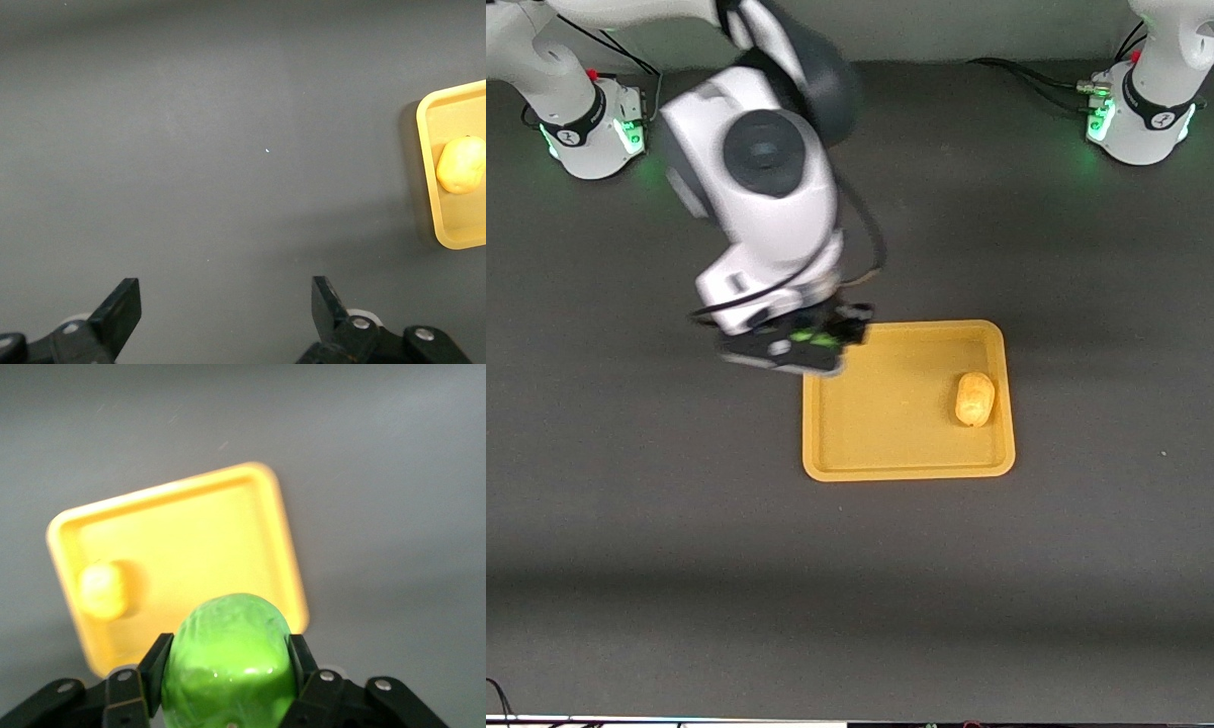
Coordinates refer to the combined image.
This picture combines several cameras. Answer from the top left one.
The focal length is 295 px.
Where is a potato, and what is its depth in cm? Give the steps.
Pixel: (461, 165)
Edges: (461, 137), (461, 193)
Size in the image = 193 - 137 = 56 px
True size ≈ 8.9 cm
Depth = focal length * true size / size in the image = 295 * 8.9 / 56 = 46.9 cm
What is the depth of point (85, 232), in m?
0.542
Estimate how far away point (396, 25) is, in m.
0.476
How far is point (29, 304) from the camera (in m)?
0.564
